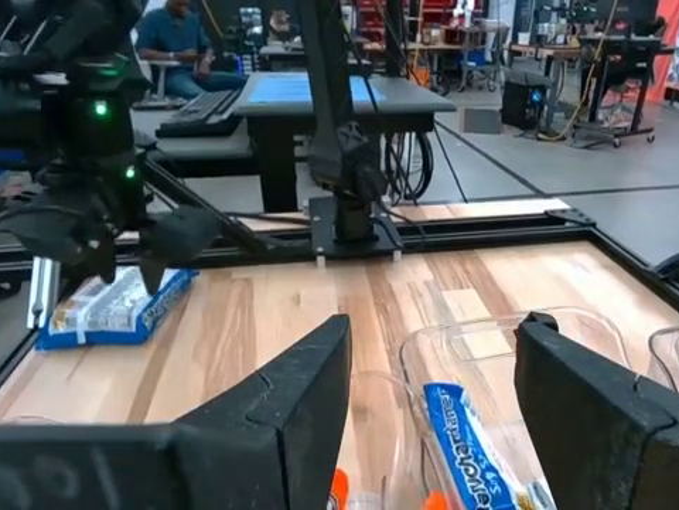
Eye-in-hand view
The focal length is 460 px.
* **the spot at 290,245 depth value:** 63.1 cm
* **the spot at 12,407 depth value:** 44.3 cm
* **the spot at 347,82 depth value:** 53.9 cm
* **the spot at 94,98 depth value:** 36.1 cm
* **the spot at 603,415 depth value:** 6.1 cm
